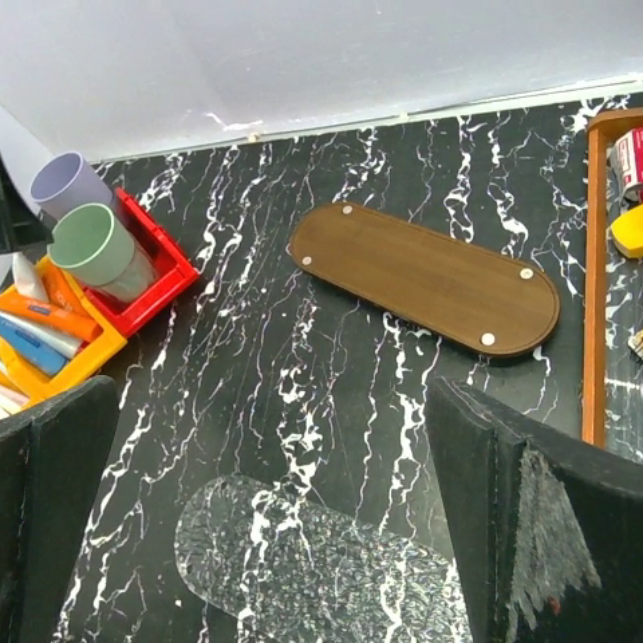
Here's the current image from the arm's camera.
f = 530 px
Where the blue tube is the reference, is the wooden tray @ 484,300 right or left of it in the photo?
right
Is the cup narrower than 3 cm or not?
No.
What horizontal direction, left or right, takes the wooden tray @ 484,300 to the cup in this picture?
left
